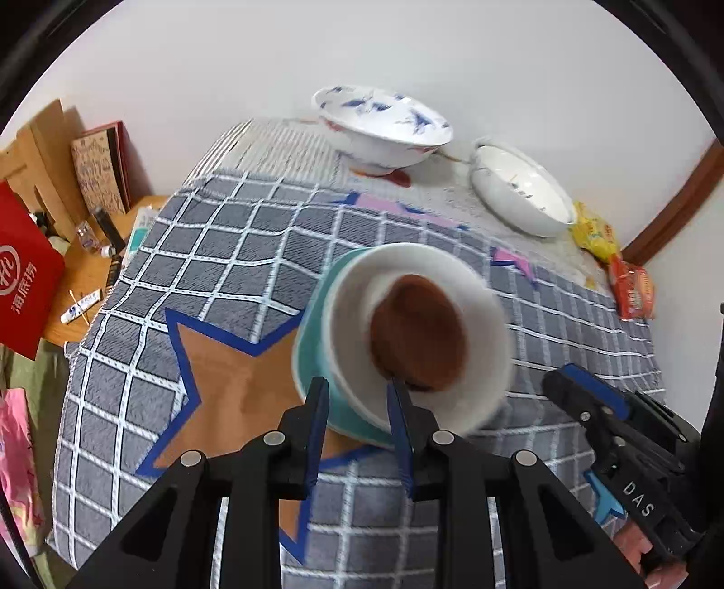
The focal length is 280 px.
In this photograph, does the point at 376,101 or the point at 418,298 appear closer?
the point at 418,298

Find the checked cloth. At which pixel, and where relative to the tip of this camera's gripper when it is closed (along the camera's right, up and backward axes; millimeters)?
(235,254), offset (-104, 87, -88)

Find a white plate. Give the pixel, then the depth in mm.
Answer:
[349, 290], 153 mm

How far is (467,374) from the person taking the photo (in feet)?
0.549

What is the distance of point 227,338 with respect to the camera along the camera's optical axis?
6.86 inches

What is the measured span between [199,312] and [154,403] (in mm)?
73

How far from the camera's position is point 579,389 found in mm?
113

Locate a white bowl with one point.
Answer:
(521, 190)

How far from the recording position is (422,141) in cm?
32.5

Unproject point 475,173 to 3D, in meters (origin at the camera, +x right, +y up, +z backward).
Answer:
(0.162, 0.194, -0.323)

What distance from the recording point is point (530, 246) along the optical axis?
32.9cm

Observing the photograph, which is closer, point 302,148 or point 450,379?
point 450,379

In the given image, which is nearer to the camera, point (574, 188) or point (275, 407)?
point (275, 407)

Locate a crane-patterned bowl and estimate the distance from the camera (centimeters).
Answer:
(383, 127), 34.5 centimeters

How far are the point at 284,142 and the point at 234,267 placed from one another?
229 mm

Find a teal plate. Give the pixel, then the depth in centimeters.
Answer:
(312, 358), 17.1 centimeters

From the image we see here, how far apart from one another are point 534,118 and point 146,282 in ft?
1.911

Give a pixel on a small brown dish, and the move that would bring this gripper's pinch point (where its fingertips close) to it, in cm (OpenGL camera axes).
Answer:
[419,329], offset (3.7, 2.7, -3.1)

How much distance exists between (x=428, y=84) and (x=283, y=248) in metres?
0.347

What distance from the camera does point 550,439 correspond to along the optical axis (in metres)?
0.207

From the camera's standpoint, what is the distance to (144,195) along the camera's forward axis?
1.516ft

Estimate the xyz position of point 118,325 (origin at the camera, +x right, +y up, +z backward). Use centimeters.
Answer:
(-18.1, -0.8, -15.4)

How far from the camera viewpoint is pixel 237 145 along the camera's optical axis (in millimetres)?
304
